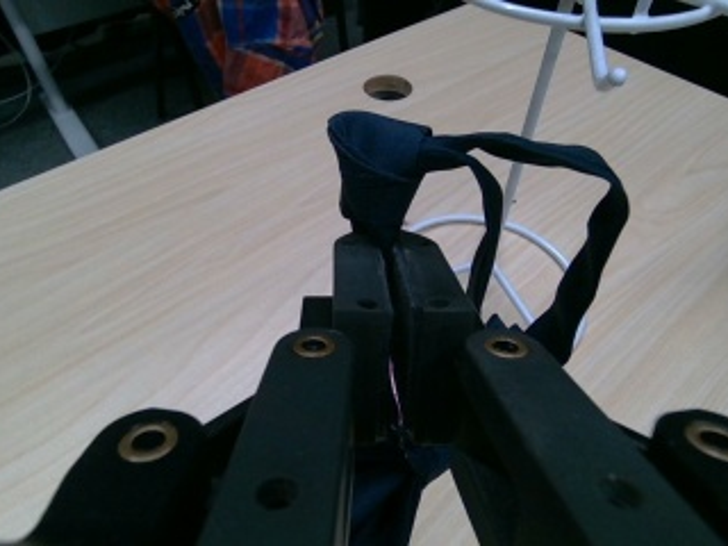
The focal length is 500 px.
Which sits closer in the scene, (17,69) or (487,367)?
(487,367)

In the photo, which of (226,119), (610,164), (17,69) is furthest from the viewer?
(17,69)

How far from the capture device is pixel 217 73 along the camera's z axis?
1086 millimetres

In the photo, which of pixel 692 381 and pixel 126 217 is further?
pixel 126 217

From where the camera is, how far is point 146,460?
0.06 metres

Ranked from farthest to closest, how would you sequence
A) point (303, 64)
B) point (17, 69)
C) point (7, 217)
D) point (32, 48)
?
1. point (17, 69)
2. point (32, 48)
3. point (303, 64)
4. point (7, 217)

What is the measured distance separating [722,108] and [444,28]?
302 mm

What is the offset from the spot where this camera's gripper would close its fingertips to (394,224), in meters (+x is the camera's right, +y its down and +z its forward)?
(0.001, -0.013, 0.003)

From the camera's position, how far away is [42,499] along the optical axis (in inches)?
9.75

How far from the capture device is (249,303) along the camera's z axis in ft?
1.08

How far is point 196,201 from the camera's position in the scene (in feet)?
1.28

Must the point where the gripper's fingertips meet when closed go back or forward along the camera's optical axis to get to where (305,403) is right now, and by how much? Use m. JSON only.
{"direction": "back", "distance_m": 0.048}

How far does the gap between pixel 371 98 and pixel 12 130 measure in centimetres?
159.3

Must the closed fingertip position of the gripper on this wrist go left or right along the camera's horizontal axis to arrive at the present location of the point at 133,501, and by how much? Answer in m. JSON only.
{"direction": "left", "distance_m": 0.031}

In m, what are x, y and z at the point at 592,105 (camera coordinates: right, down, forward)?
(0.222, -0.163, 0.485)

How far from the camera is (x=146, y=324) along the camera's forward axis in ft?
1.04

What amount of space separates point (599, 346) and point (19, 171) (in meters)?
1.66

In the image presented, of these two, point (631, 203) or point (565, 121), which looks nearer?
point (631, 203)

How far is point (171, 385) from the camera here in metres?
0.29

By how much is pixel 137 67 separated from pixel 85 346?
71.08 inches

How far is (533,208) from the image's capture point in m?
0.39

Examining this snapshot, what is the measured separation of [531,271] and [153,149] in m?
0.34

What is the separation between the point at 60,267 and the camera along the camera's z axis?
0.34 meters

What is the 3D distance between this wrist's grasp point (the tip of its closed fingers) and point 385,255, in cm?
1.0

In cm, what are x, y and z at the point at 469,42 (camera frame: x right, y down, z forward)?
(12.1, -26.5, 56.9)

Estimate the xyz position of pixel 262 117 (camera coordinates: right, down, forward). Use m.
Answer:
(-0.097, -0.148, 0.467)

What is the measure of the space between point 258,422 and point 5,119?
2.00m
